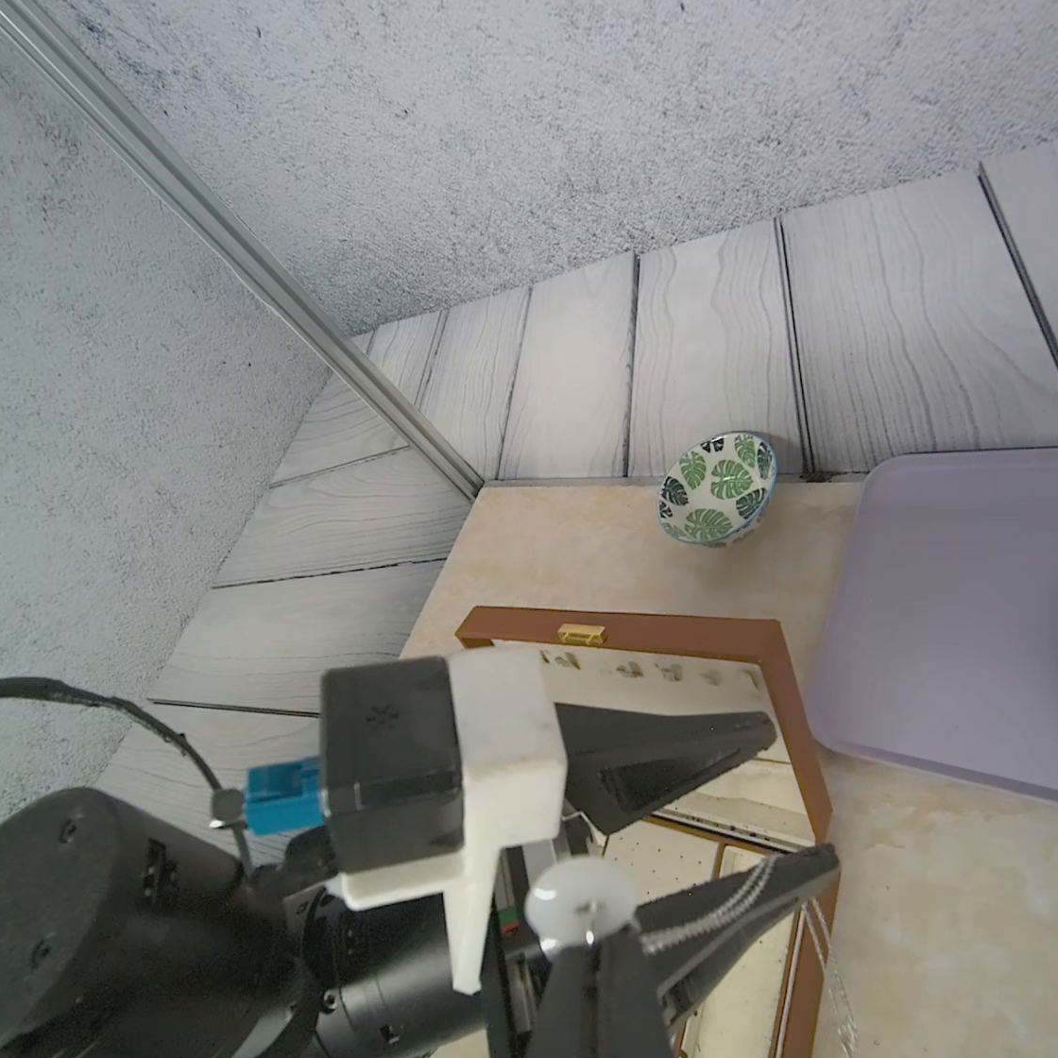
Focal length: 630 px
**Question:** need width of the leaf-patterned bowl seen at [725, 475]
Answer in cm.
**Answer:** 10.4 centimetres

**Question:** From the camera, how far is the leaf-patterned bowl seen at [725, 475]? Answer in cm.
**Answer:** 67.2 centimetres

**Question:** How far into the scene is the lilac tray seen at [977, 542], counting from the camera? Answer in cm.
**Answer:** 51.4 centimetres

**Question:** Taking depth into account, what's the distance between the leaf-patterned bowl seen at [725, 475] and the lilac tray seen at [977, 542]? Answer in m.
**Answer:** 0.245 metres

